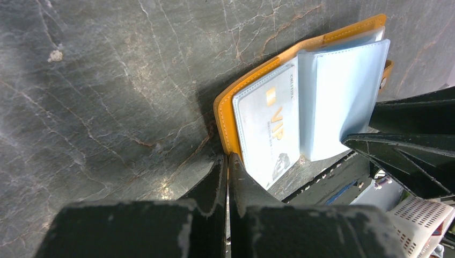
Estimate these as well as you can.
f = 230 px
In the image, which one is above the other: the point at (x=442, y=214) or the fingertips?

The fingertips.

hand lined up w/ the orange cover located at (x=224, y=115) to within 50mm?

Yes.

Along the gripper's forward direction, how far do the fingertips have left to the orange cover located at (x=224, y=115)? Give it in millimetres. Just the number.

7

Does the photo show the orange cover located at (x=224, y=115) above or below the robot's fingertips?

Above.

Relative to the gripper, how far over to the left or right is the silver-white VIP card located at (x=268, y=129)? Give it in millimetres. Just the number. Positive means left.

-27

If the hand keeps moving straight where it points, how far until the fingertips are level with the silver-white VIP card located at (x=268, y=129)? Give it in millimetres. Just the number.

19

